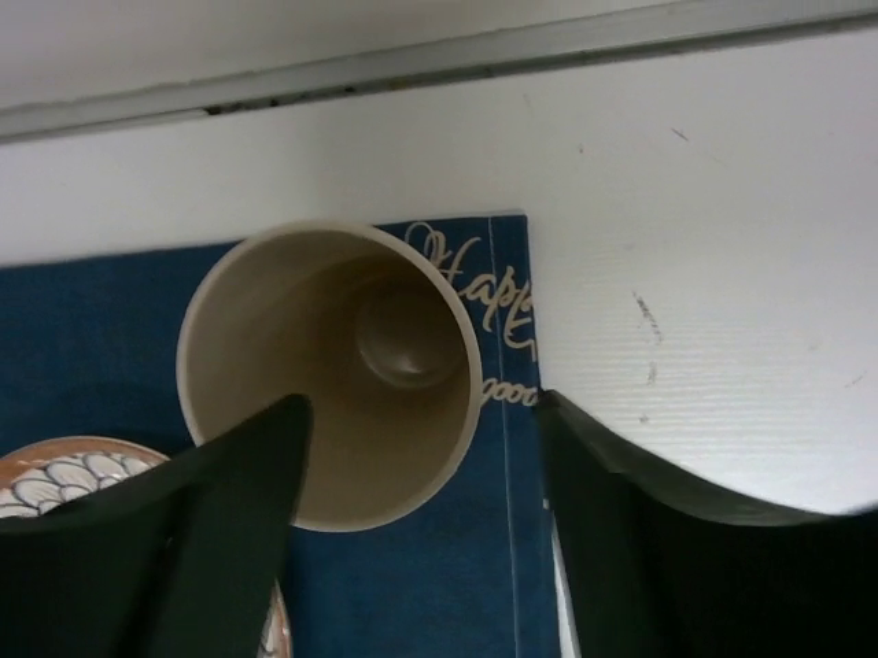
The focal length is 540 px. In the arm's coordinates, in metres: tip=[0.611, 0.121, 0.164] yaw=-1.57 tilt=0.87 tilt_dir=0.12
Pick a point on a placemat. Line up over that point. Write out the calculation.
Placemat: pixel (449, 581)
Going straight down, the gripper lands at: (462, 371)
Gap right in the picture: about -0.011 m
Gap up in the picture: about -0.112 m
Picture right, in the arm's axes = (cos(yaw), sin(yaw)) = (cos(-1.57), sin(-1.57)) = (0.001, -1.000)
Picture up, in the arm's axes = (-sin(yaw), cos(yaw)) = (1.000, 0.001)
Move = gap right * picture right + gap up * picture up = -0.011 * (0.001, -1.000) + (-0.112) * (1.000, 0.001) = (-0.112, 0.011) m
Goal = tip + move = (0.611, 0.121) + (-0.112, 0.011) = (0.499, 0.132) m
Length of the move = sqrt((-0.112)^2 + 0.011^2) = 0.113 m
Lined up already (within 0.02 m)? 0.113 >= 0.02, so no
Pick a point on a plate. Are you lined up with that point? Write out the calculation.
Plate: pixel (47, 473)
Going straight down, the gripper lands at: (462, 371)
Gap right in the picture: about -0.221 m
Gap up in the picture: about -0.055 m
Picture right, in the arm's axes = (cos(yaw), sin(yaw)) = (cos(-1.57), sin(-1.57)) = (0.001, -1.000)
Picture up, in the arm's axes = (-sin(yaw), cos(yaw)) = (1.000, 0.001)
Move = gap right * picture right + gap up * picture up = -0.221 * (0.001, -1.000) + (-0.055) * (1.000, 0.001) = (-0.055, 0.221) m
Goal = tip + move = (0.611, 0.121) + (-0.055, 0.221) = (0.556, 0.342) m
Length of the move = sqrt((-0.055)^2 + 0.221^2) = 0.228 m
Lined up (within 0.02 m)? 0.228 >= 0.02, so no
